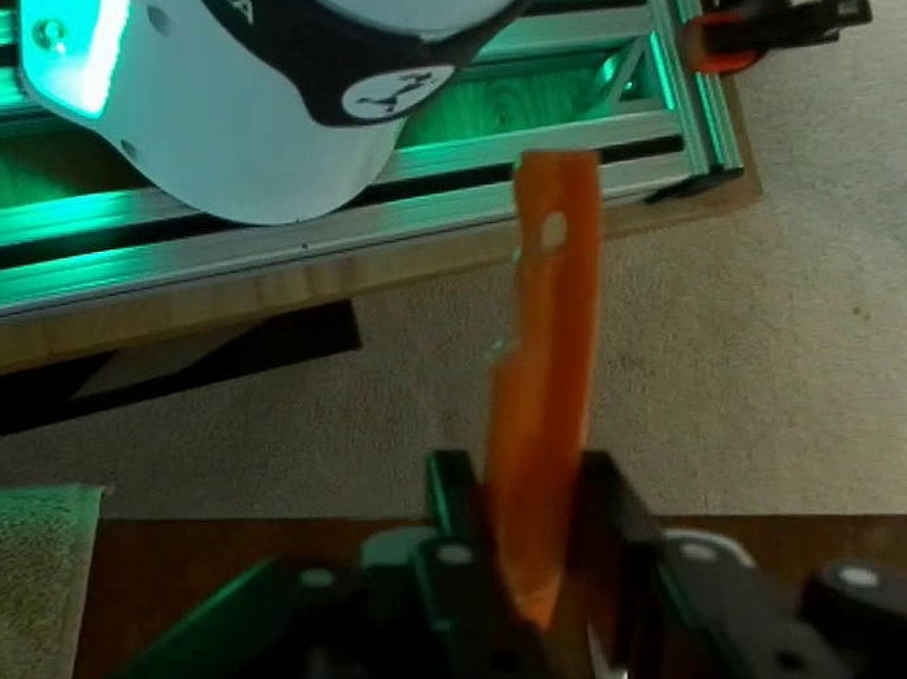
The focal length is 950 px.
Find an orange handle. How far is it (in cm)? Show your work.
Location: (539, 377)
Endpoints: (493, 381), (588, 391)
Size in the image = sqrt((588 - 493)^2 + (391 - 381)^2) = 96 px
Real size ≈ 1.6 cm
Depth = focal length * real size / size in the image = 950 * 1.6 / 96 = 15.8 cm
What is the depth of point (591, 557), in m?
0.15
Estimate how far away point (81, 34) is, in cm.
36.0
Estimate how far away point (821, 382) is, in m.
1.57
